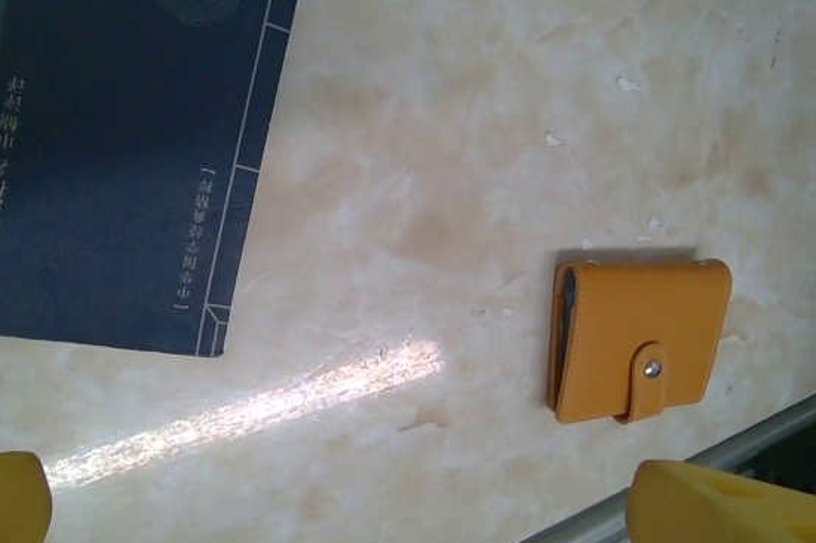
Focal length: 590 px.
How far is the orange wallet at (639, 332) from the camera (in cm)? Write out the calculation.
True span: about 7.9 cm
Opposite edges: (639, 261), (639, 419)
Span in pixels = 419 - 261 = 158 px
Depth = focal length * true span / span in pixels = 590 * 7.9 / 158 = 29.5 cm
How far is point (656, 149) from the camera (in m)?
0.292
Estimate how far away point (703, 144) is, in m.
0.306
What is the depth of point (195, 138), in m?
0.193
